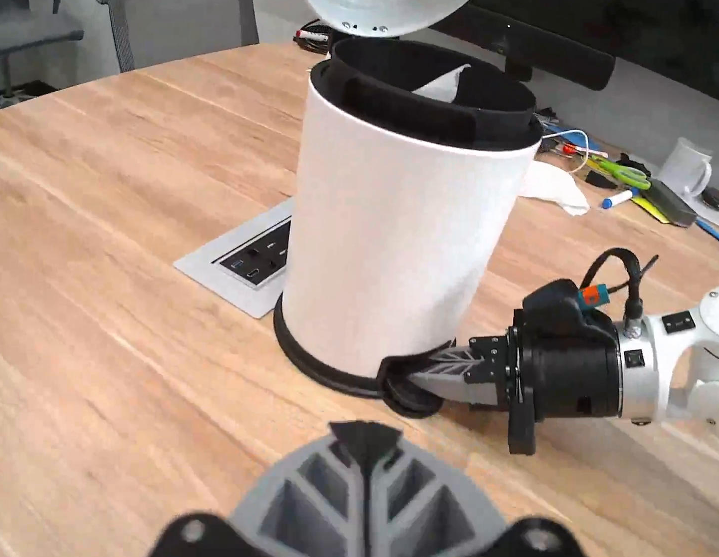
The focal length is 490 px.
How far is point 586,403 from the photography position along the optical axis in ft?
1.120

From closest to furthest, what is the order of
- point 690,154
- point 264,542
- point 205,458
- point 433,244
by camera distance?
point 264,542 → point 433,244 → point 205,458 → point 690,154

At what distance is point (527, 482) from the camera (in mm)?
381

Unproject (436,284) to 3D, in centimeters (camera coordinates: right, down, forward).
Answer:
(5.7, 0.4, 35.3)

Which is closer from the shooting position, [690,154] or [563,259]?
[563,259]

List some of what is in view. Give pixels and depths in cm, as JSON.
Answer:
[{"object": "power outlet panel", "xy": [243, 261], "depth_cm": 53.3}]

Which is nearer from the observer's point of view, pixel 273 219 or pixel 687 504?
pixel 687 504

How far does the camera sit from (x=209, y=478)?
33.8cm

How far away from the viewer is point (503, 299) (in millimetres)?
568

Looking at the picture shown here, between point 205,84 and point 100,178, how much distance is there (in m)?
0.396

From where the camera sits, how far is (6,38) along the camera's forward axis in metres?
1.670

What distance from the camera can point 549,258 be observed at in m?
0.661

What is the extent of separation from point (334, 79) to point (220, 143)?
1.571ft

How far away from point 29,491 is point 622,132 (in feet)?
4.096

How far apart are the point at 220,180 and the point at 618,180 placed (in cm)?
71.8

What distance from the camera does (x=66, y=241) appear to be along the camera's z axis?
50.2 cm

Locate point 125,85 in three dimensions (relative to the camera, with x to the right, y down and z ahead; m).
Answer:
(-0.423, -0.353, 0.856)

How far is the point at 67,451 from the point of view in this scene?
33.0cm
